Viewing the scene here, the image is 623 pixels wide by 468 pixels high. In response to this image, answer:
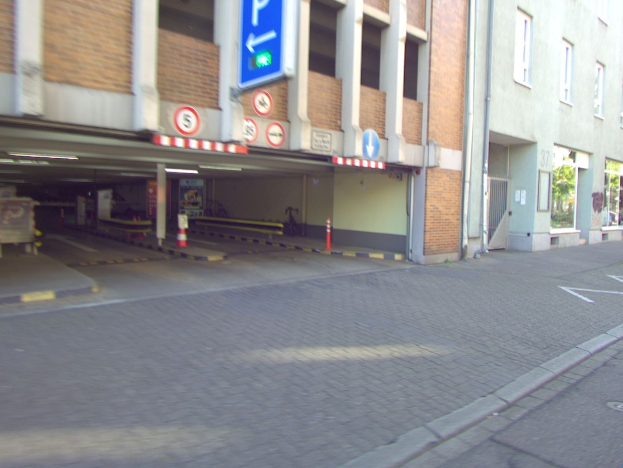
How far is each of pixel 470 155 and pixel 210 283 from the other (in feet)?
23.8

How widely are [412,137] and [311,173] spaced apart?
18.8ft

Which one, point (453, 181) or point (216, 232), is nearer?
point (453, 181)

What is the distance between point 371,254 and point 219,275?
4.30 meters

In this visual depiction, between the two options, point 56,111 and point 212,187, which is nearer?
point 56,111

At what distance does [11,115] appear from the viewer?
509cm

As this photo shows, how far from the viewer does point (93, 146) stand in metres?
9.08

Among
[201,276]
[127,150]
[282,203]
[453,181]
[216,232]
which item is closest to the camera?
[201,276]

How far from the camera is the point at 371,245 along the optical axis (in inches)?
460

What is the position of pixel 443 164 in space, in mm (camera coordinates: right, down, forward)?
(3038, -1548, 10420)

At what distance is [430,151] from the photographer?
1001 centimetres

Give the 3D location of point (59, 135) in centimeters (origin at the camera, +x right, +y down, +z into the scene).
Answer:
(-415, -156, 720)

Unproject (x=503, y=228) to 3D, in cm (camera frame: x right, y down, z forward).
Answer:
(578, -18, 1377)

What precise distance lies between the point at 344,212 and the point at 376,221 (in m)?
1.17

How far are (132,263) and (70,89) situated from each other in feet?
12.3

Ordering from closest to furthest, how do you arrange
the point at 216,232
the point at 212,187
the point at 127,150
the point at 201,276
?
the point at 201,276 < the point at 127,150 < the point at 216,232 < the point at 212,187

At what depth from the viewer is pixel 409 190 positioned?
10652 millimetres

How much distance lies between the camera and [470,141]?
35.8 feet

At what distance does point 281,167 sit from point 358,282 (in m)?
7.08

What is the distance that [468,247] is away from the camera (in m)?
11.2

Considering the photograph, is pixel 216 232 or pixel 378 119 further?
pixel 216 232

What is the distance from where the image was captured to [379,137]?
896cm

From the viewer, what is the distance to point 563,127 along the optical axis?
14577 millimetres
